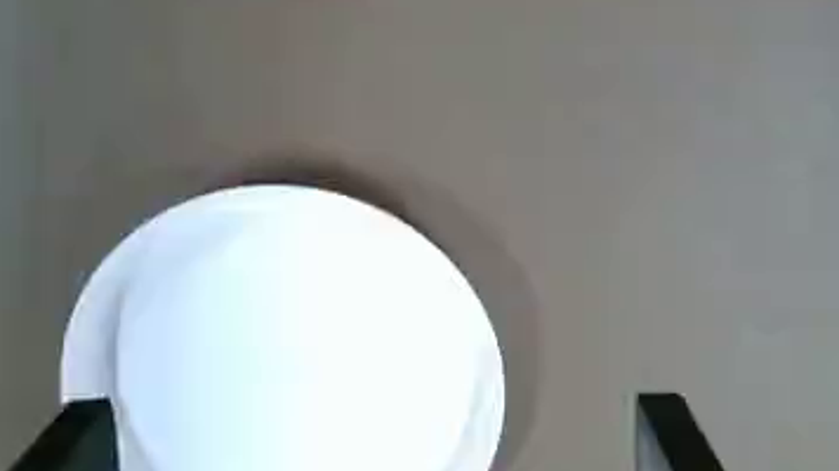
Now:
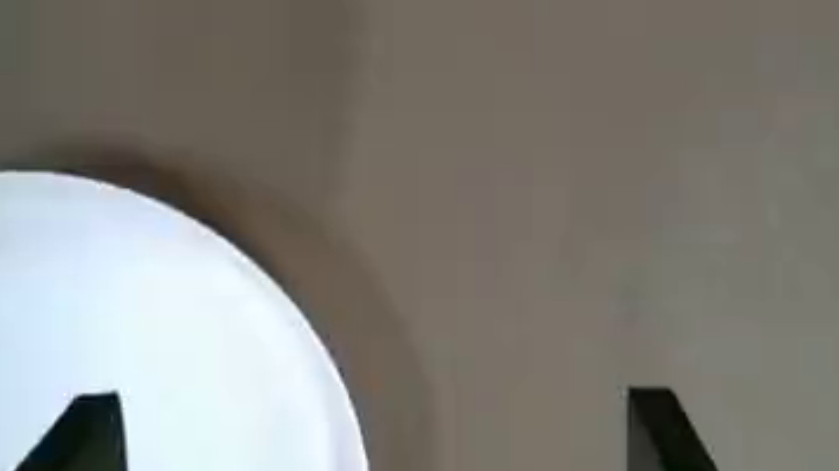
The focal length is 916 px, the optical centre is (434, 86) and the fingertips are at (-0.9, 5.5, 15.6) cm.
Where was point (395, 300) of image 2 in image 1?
[519, 256]
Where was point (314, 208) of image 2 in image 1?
[461, 196]
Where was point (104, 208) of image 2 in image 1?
[319, 206]
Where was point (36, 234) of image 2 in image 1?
[272, 225]
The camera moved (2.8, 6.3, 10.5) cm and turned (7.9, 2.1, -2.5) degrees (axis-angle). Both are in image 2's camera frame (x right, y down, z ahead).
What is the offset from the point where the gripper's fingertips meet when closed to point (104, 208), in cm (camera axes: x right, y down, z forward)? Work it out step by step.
In image 1: (319, 206)
Lens distortion: small
With the camera's turn undone = (319, 206) rotated by (-7.9, -2.1, 2.5) degrees = (273, 333)
Disparity in x = 273 - 104 = 169 px
Pixels from centre = 273 - 434 = -161 px
Depth = (focal length * move right - pixels from centre * move ahead) / disparity = (916 * 2.8 - (-161) * 10.5) / 169 = (2564.8 - (-1690.5)) / 169 = 4255.3 / 169 = 25.2 cm
Right of the camera = (x - centre x) * depth / focal length = (104 - 434) * 25.2 / 916 = -9.1 cm
Down from the camera = (y - centre y) * depth / focal length = (208 - 86) * 25.2 / 916 = 3.4 cm
Offset = (right, down, depth) - fingertips = (-9.1, 3.4, 25.2) - (-0.9, 5.5, 15.6) = (-8.2, -2.1, 9.6) cm
Would closing now pinch that exact spot? no
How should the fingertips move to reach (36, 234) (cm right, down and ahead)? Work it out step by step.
In image 1: (272, 225)
Lens distortion: small
With the camera's turn undone = (272, 225) rotated by (-7.9, -2.1, 2.5) degrees = (223, 351)
Disparity in x = 223 - 36 = 187 px
Pixels from centre = 223 - 434 = -211 px
Depth = (focal length * move right - pixels from centre * move ahead) / disparity = (916 * 2.8 - (-211) * 10.5) / 187 = (2564.8 - (-2215.5)) / 187 = 4780.3 / 187 = 25.6 cm
Right of the camera = (x - centre x) * depth / focal length = (36 - 434) * 25.6 / 916 = -11.1 cm
Down from the camera = (y - centre y) * depth / focal length = (234 - 86) * 25.6 / 916 = 4.1 cm
Offset = (right, down, depth) - fingertips = (-11.1, 4.1, 25.6) - (-0.9, 5.5, 15.6) = (-10.2, -1.4, 10.0) cm
Would closing now pinch that exact spot? no
